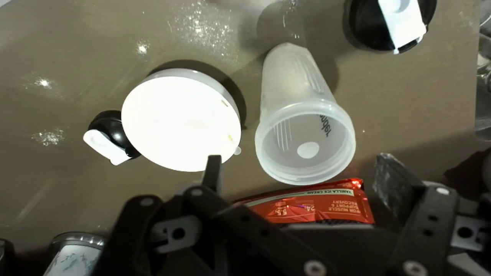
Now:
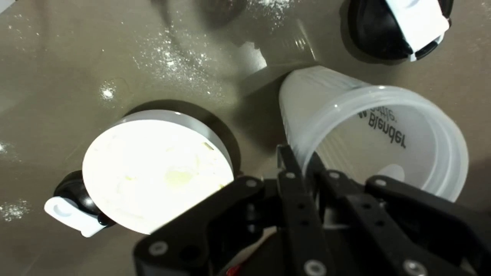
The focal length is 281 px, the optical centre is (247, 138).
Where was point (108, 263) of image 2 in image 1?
[125, 189]
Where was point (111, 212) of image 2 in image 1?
[139, 147]
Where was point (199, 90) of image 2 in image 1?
[219, 55]
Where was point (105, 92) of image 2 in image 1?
[140, 47]
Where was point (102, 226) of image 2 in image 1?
[128, 157]
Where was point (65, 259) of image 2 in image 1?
[89, 182]
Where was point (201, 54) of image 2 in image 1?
[225, 26]
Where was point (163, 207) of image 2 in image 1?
[180, 147]
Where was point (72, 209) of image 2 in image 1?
[106, 141]
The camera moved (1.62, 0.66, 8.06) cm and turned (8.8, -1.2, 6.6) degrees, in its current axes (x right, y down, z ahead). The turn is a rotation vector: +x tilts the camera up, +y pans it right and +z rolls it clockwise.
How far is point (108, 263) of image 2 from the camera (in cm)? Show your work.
Match in image 1: (125, 189)
Lens distortion: small
Without the rotation = (125, 189) rotated by (-8.8, 1.2, -6.6) degrees = (136, 249)
Parallax in x = 136 − 108 = 28 px
Pixels from centre = 136 − 247 = -111 px
Depth = (focal length × move right − pixels from centre × move ahead) ÷ parallax = (281 × 1.62 − (-111) × 8.06) ÷ 28 = (455.22 − (-894.66)) ÷ 28 = 1349.88 ÷ 28 = 48.2 cm
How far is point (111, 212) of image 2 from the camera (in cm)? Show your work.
Match in image 1: (139, 147)
Lens distortion: small
Without the rotation = (139, 147) rotated by (-8.8, 1.2, -6.6) degrees = (148, 203)
Parallax in x = 148 − 111 = 37 px
Pixels from centre = 148 − 247 = -99 px
Depth = (focal length × move right − pixels from centre × move ahead) ÷ parallax = (281 × 1.62 − (-99) × 8.06) ÷ 37 = (455.22 − (-797.94)) ÷ 37 = 1253.16 ÷ 37 = 33.9 cm
